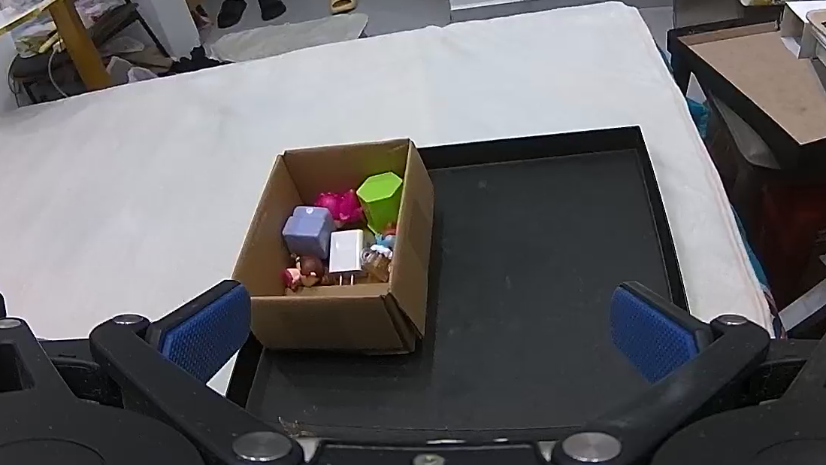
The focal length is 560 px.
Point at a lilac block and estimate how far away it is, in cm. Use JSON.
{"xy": [310, 226], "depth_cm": 53.4}
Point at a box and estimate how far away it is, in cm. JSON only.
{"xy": [368, 317], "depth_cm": 41.6}
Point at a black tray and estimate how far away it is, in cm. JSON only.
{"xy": [540, 223], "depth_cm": 54.9}
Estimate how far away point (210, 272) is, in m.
0.583
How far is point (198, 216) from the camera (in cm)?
66.2
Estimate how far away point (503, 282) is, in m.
0.504
